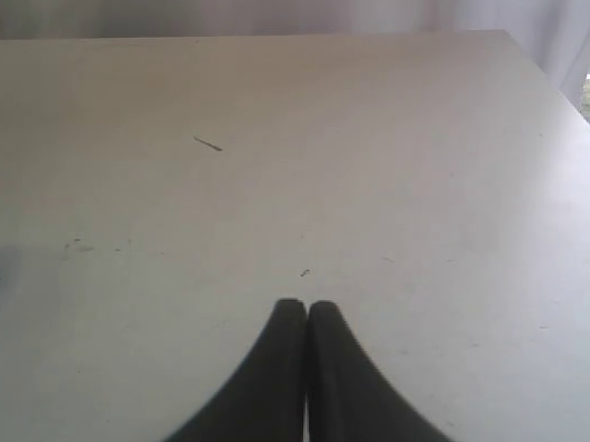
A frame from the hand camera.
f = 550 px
[request] which one closer to camera, the surface at column 571, row 232 or the surface at column 561, row 391?
[reply] The surface at column 561, row 391 is nearer.
[request] which one closer to camera, the surface at column 198, row 112 or the surface at column 96, row 312?
[reply] The surface at column 96, row 312 is nearer.
[request] which one closer to camera, the surface at column 517, row 66 or the surface at column 361, row 335?
[reply] The surface at column 361, row 335 is nearer.
